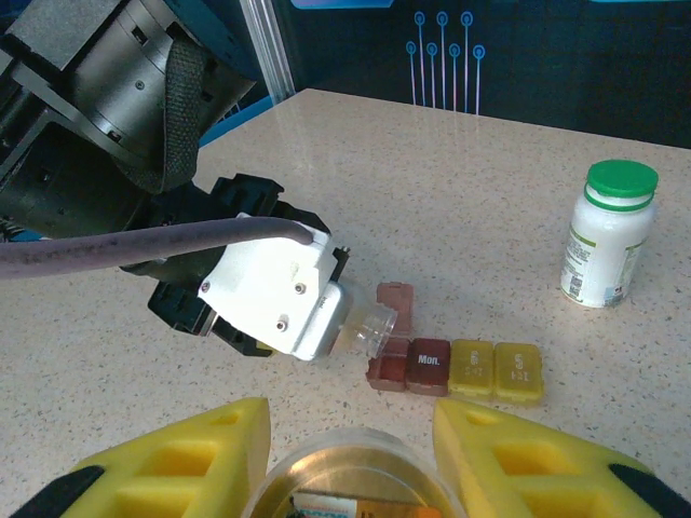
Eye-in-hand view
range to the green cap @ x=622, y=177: 0.270 metres
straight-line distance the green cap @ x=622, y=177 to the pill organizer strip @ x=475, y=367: 0.155 metres
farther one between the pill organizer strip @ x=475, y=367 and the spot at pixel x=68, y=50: The pill organizer strip @ x=475, y=367
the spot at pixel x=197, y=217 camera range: 0.217 metres
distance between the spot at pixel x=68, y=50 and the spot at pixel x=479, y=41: 0.521 metres
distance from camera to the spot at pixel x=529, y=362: 0.279 metres
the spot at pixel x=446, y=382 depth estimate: 0.282 metres
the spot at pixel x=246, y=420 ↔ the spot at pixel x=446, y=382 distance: 0.226 metres
